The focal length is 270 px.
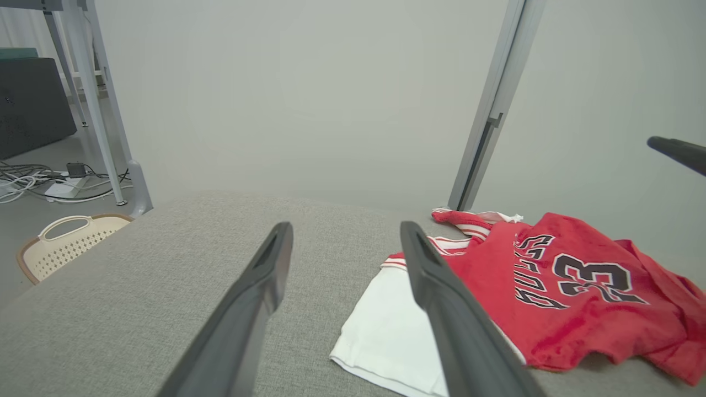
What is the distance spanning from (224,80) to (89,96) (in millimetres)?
560

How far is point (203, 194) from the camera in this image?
458 millimetres

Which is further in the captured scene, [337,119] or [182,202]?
[337,119]

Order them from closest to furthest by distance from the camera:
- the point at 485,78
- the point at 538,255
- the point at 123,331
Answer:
the point at 123,331 < the point at 538,255 < the point at 485,78

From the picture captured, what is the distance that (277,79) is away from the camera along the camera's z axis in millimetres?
642

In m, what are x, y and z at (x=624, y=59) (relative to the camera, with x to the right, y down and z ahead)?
(0.573, -0.322, 0.538)

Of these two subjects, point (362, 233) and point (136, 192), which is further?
point (136, 192)

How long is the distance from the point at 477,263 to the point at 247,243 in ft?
0.844

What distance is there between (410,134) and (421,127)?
30 mm

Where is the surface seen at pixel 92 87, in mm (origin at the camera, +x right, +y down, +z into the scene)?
(-822, -391, 810)

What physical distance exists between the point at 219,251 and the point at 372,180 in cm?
50.1

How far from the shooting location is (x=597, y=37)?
52.9 cm

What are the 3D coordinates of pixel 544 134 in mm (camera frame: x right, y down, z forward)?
(453, -182, 633)

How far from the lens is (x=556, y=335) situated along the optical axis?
226mm

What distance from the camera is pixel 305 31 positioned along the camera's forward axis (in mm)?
588

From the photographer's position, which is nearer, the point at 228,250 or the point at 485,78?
the point at 228,250

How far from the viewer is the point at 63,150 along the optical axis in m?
1.375

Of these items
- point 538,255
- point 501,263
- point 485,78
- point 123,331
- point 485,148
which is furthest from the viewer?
point 485,148

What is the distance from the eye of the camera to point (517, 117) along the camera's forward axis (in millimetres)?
625

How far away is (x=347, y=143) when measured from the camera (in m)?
0.701

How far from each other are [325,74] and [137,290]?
56.3cm

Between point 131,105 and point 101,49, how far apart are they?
0.140 m

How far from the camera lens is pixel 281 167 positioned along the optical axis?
0.755 m
